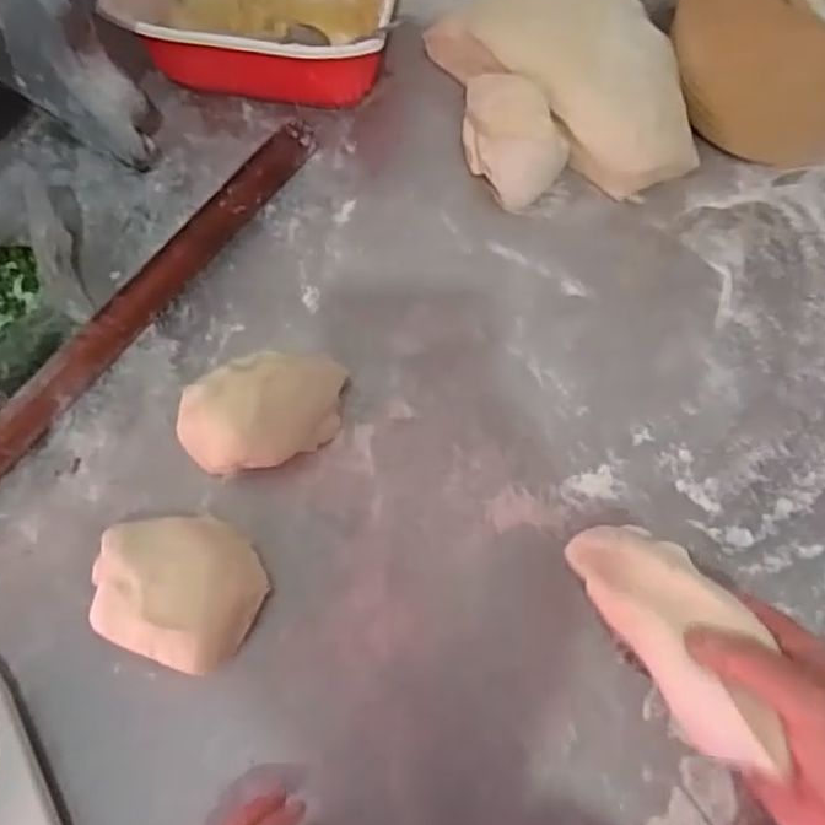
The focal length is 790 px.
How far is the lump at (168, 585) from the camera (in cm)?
48.7
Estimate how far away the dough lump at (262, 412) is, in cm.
51.9
